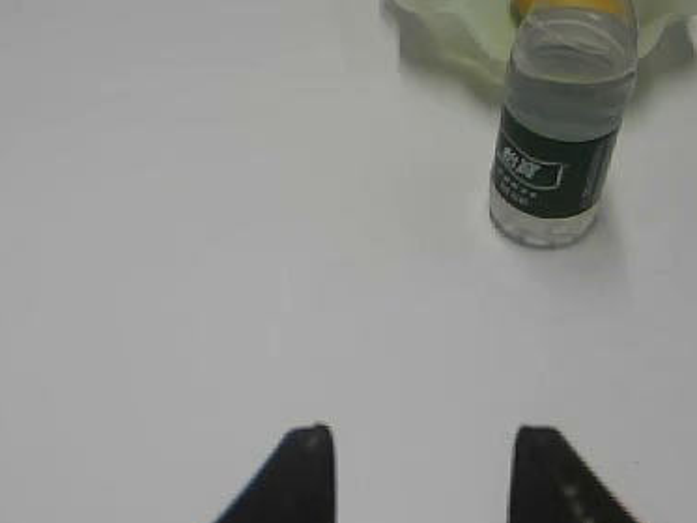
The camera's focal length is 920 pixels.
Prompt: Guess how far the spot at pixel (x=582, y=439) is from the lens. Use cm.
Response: Approximately 39.8 centimetres.

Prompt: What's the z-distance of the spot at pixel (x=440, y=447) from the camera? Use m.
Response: Approximately 0.396 metres.

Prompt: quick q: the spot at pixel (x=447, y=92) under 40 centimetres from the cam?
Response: No.

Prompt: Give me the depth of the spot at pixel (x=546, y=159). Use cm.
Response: Approximately 42.3 centimetres.

